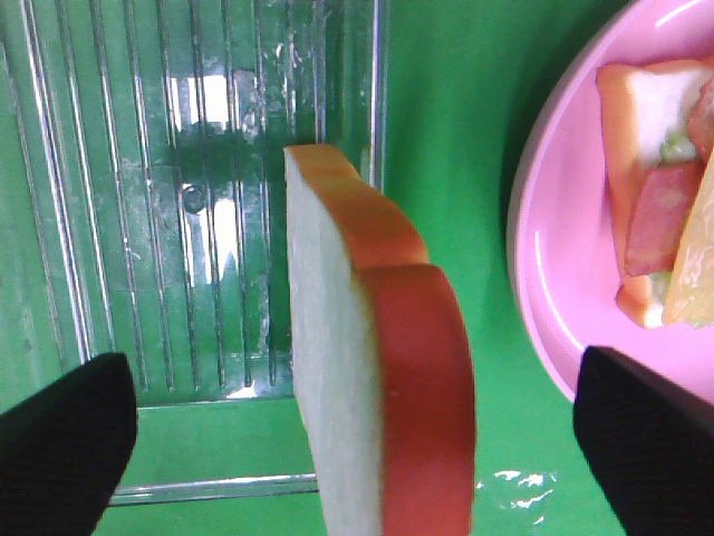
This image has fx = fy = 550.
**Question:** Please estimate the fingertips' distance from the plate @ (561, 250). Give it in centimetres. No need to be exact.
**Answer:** I estimate 15 centimetres.

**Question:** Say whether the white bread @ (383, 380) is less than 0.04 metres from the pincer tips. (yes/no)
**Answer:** Yes.

